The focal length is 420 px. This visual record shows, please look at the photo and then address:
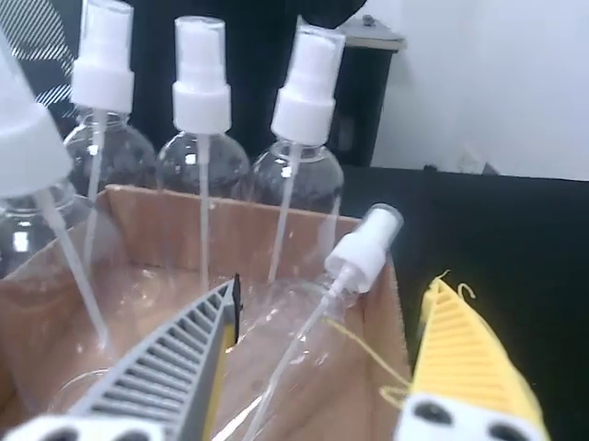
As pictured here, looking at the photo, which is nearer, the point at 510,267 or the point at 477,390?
the point at 477,390

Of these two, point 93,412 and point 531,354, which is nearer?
point 93,412

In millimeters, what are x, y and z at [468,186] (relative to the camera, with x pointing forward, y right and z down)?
(425, 187, -28)

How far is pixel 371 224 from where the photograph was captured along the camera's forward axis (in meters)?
0.190

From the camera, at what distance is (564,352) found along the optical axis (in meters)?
0.243

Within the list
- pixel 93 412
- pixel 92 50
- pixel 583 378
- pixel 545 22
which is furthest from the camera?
pixel 545 22

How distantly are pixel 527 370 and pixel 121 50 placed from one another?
255mm

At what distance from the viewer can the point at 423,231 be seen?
34.4cm

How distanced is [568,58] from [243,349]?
3.839 ft

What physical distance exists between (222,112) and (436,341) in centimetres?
11.3

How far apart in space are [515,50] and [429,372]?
53.22 inches

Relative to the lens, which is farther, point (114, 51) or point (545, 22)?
point (545, 22)

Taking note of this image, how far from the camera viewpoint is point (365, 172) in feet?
1.424

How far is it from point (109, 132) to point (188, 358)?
0.403 ft

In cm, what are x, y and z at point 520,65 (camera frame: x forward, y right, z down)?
(117.1, 65.9, -41.6)

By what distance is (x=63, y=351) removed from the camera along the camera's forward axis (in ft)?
0.673

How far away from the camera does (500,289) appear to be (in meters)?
0.288

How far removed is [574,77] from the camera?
100.6 centimetres

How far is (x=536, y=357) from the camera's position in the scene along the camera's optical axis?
23.8cm

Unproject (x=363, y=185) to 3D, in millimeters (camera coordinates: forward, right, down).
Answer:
(407, 77, -29)

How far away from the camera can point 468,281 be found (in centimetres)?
29.3

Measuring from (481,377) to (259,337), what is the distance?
5.72 inches

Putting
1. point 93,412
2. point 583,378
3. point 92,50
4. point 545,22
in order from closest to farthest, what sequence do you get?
point 93,412, point 92,50, point 583,378, point 545,22
